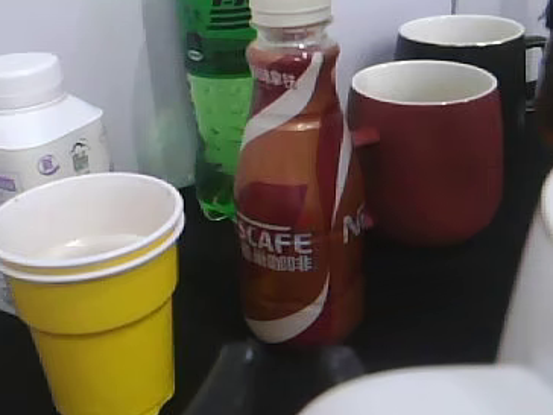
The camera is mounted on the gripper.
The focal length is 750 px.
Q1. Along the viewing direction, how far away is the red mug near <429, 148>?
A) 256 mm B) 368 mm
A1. B)

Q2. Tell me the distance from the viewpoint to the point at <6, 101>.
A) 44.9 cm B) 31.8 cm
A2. B)

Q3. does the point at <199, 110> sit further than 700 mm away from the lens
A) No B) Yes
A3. A)

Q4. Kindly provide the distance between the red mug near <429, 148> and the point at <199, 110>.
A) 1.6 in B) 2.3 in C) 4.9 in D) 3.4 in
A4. C)

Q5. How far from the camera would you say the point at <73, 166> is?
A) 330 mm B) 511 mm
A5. A)

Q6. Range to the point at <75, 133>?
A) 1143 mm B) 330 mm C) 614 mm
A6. B)

